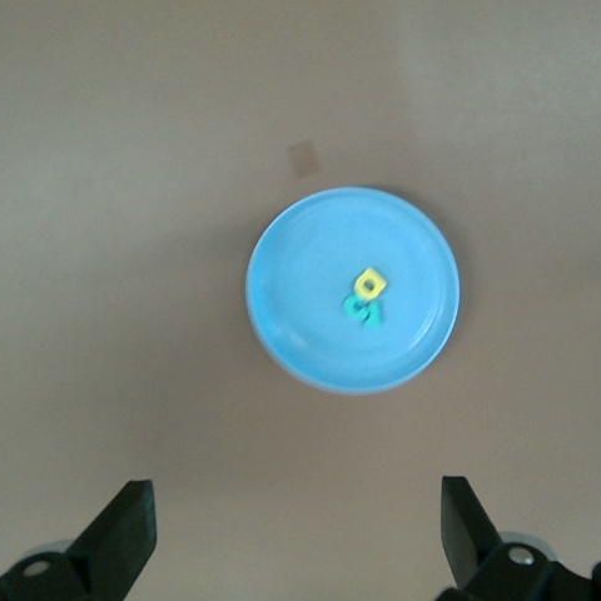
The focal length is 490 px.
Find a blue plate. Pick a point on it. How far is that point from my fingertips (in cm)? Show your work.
Where the fingertips would meet: at (301, 489), depth ≈ 16.4 cm
Blue plate: at (341, 341), depth ≈ 48.5 cm
Forward = object depth - fingertip depth = 48.5 - 16.4 = 32.1 cm
Right of the fingertips ≈ 2.0 cm
Down from the fingertips ≈ -2.7 cm
Distance = √(forward² + right² + down²) = √(32.1² + 2.0² + (-2.7)²) = 32.3 cm
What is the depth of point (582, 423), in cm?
48.7
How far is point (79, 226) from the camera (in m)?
0.491
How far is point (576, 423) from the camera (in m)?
0.488
